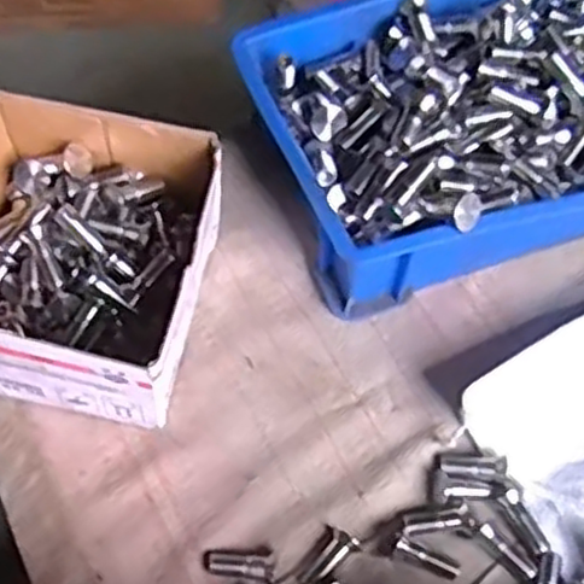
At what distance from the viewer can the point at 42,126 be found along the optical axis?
485mm

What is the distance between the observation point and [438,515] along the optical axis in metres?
0.451

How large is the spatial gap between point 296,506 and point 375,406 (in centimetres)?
7.5

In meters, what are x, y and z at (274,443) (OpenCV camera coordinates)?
(-0.010, 0.084, 0.467)

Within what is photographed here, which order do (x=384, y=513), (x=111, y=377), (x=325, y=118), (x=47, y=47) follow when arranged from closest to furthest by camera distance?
1. (x=111, y=377)
2. (x=384, y=513)
3. (x=325, y=118)
4. (x=47, y=47)

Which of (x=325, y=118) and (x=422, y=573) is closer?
(x=422, y=573)

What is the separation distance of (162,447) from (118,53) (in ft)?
2.400

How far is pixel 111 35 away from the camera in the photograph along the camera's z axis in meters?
1.055

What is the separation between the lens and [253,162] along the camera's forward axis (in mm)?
565

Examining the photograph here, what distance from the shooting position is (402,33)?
0.529 metres

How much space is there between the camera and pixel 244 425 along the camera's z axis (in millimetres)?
472

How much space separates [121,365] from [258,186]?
0.196 m

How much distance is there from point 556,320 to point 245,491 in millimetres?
204

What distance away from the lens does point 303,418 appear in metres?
0.476

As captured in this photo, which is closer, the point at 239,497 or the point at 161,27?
the point at 239,497

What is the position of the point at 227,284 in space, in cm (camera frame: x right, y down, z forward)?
(-4.0, -0.4, 52.5)

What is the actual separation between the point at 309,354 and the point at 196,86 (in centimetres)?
70.5

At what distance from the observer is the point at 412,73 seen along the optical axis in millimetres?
511

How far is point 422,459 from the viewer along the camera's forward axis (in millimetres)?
468

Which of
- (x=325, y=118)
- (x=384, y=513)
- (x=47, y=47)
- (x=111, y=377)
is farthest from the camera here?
(x=47, y=47)

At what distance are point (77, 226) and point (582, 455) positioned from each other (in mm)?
308

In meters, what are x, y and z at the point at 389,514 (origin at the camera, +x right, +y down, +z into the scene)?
(0.052, 0.120, 0.454)
